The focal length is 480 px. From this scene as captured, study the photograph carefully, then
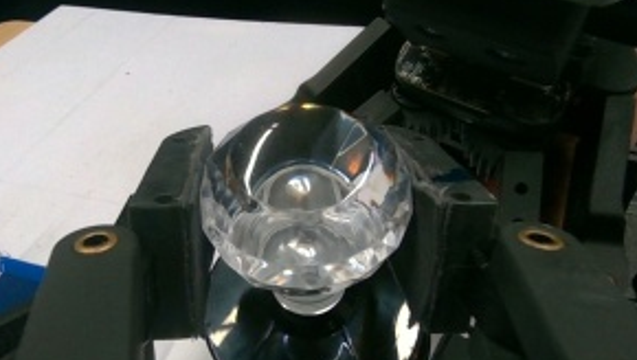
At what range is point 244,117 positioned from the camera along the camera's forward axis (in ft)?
1.191

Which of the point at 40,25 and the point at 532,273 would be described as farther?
the point at 40,25

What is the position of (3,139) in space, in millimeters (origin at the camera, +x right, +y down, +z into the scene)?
(-242, -32, 343)

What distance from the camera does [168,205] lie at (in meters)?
0.075

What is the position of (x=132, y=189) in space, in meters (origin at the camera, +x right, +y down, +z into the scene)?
(-0.121, 0.006, 0.301)

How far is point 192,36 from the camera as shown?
474 mm

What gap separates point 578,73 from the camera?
5.65 inches

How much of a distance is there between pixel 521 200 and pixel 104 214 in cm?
24.0

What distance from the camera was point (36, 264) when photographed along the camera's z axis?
232 mm

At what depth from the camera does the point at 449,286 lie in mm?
82

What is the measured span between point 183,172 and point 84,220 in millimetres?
229

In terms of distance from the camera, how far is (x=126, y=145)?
1.103 ft

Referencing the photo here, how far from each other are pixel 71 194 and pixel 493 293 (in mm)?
290

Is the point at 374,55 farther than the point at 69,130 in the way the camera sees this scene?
No

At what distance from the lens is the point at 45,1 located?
1199 millimetres

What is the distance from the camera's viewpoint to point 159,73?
41.6cm

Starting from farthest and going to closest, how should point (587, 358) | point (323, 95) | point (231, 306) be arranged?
point (323, 95) → point (231, 306) → point (587, 358)

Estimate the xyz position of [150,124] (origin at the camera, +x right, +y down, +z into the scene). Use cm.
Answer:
(-12.9, -4.3, 35.7)

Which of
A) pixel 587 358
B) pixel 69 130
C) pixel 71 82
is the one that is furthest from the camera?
pixel 71 82

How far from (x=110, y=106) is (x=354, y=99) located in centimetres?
27.6

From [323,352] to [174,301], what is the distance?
3.2 centimetres

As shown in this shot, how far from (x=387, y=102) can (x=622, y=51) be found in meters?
0.068
